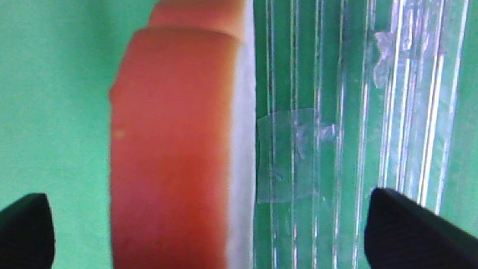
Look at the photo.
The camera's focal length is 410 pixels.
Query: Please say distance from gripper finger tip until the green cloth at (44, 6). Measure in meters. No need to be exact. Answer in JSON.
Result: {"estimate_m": 0.12}
